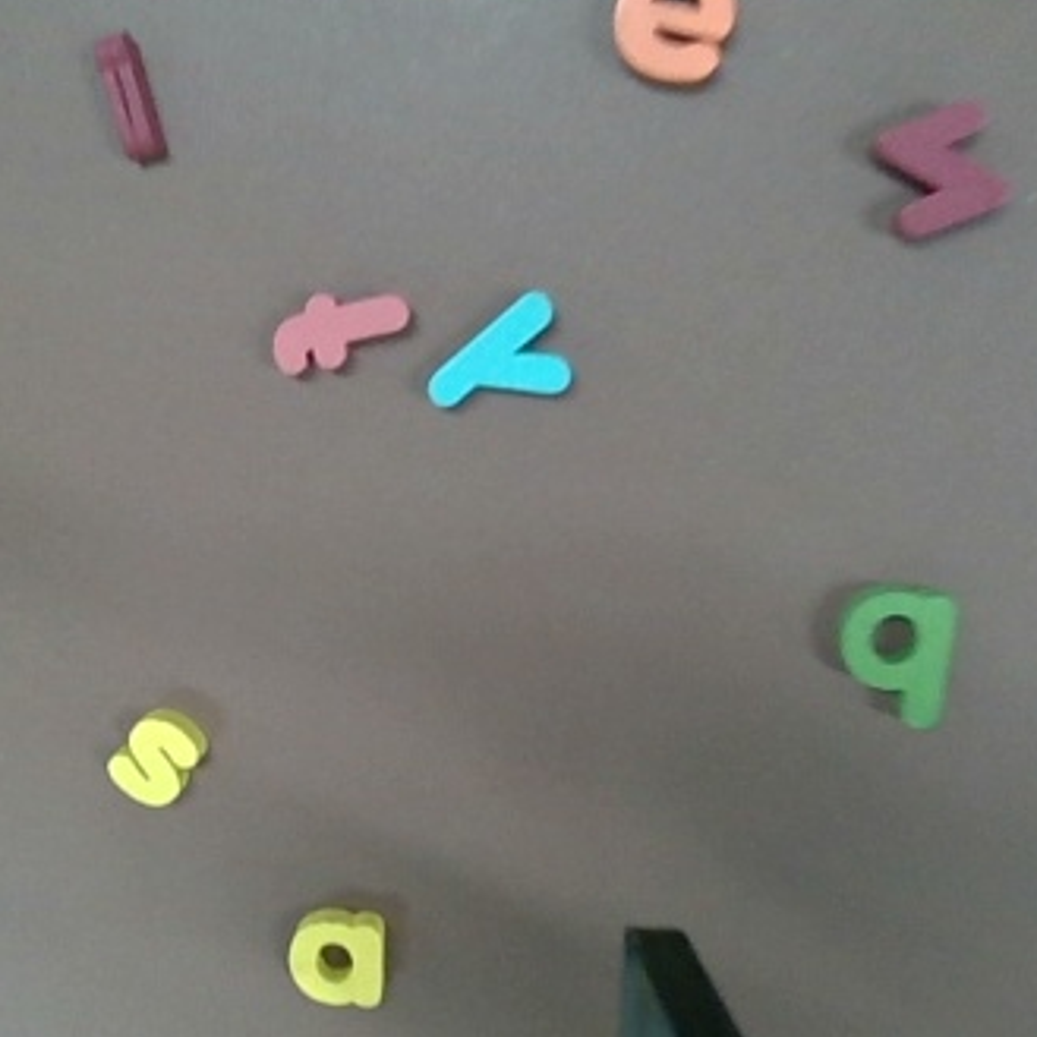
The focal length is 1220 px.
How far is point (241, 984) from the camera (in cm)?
33.9
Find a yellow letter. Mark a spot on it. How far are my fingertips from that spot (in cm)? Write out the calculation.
Where the fingertips would meet: pixel (274, 956), depth ≈ 16.4 cm
Yellow letter: pixel (335, 947), depth ≈ 33.2 cm
Forward = object depth − fingertip depth = 33.2 − 16.4 = 16.8 cm
Right of the fingertips ≈ 0.6 cm
Down from the fingertips ≈ 5.9 cm
Distance = √(forward² + right² + down²) = √(16.8² + 0.6² + 5.9²) = 17.8 cm
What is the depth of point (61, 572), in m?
0.323
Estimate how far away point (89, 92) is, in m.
0.296
